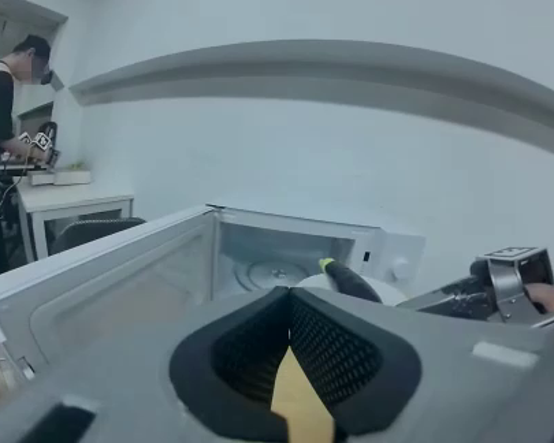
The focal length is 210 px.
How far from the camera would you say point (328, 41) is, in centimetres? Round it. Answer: 47cm
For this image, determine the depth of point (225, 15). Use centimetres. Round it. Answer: 55cm
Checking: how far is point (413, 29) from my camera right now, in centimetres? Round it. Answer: 36cm
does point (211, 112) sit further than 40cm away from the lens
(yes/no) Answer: yes
